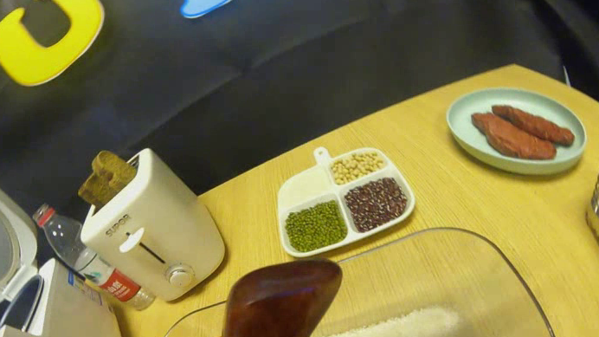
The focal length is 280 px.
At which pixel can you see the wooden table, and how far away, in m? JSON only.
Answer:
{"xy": [477, 198], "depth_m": 0.258}

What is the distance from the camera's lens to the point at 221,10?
450 millimetres

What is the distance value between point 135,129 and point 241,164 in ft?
0.802

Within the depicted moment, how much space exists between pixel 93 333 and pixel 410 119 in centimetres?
56.7

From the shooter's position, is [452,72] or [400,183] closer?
[400,183]

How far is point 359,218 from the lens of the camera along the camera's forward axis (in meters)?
0.294

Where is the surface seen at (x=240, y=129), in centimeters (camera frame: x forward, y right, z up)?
(55.5, -11.7, 9.2)

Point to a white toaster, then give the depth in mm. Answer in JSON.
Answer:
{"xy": [154, 224], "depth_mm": 241}

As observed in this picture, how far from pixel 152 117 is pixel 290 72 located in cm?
29.2

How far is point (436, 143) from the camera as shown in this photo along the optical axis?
1.208 ft

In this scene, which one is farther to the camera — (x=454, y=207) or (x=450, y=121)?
(x=450, y=121)

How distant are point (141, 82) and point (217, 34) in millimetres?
184

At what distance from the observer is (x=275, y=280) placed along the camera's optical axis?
0.212 ft

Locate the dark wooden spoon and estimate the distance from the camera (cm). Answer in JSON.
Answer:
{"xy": [276, 317], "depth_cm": 6.1}

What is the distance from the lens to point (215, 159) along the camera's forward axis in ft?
1.869

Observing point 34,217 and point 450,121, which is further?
point 450,121

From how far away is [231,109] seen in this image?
1.757 ft

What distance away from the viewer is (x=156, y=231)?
242 millimetres

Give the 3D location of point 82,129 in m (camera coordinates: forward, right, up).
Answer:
(0.469, -0.457, 0.123)

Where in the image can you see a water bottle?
[87,265]

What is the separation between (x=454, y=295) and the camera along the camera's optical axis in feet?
0.598
